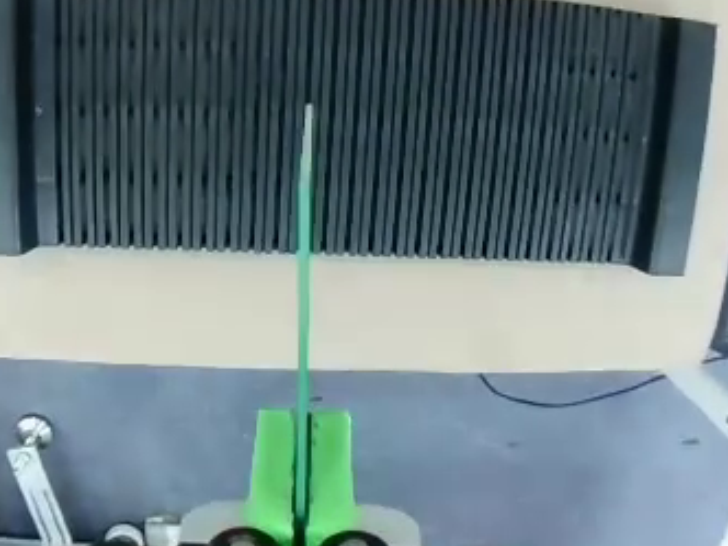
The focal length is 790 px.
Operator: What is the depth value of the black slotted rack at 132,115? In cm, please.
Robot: Roughly 47.2 cm from the viewpoint.
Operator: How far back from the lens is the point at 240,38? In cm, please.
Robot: Estimated at 46.4 cm.
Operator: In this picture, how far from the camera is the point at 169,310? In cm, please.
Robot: The point at 169,310 sits about 53.6 cm away.
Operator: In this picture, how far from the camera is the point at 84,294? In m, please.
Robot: Approximately 0.524 m.
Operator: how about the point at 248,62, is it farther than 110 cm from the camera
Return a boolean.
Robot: False
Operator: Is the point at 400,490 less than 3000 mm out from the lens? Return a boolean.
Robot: True
